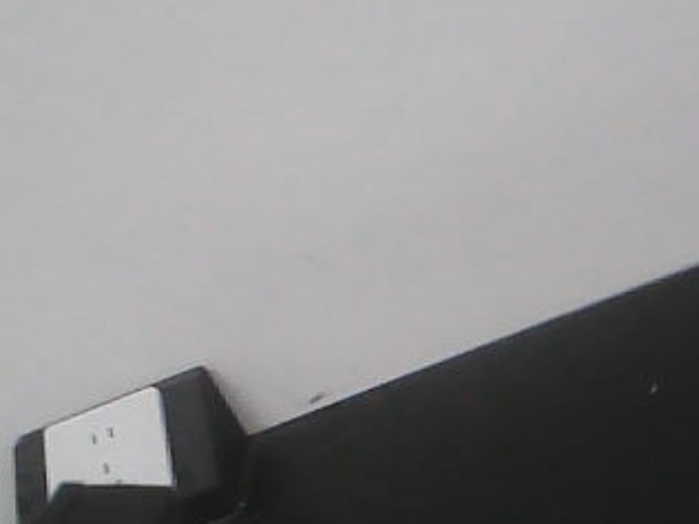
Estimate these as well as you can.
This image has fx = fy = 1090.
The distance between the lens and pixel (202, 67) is 71.0 centimetres.
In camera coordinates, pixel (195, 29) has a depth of 70.1 centimetres.
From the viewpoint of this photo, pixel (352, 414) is 76.5 centimetres away.
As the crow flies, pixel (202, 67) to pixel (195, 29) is 2.4 centimetres.
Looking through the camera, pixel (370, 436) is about 73.0 centimetres away.
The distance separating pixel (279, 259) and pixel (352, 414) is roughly 12.0 centimetres.
